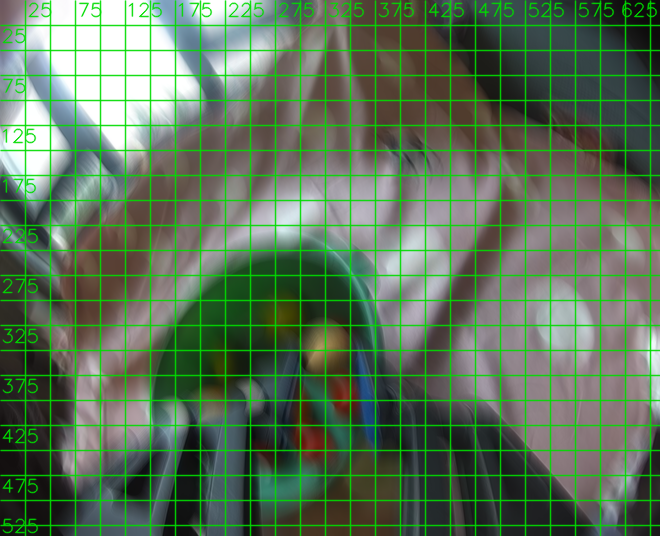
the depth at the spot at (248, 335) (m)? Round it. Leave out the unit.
0.26
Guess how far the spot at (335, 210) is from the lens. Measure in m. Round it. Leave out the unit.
0.33
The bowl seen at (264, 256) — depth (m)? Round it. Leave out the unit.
0.22
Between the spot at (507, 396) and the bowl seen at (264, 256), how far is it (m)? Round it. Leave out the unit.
0.23
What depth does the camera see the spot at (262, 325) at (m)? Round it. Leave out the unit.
0.24
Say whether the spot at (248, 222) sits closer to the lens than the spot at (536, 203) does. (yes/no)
no
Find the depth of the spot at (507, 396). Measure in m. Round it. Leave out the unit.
0.14
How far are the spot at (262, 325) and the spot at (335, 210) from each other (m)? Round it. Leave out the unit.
0.18
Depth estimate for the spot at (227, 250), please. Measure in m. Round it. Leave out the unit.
0.37
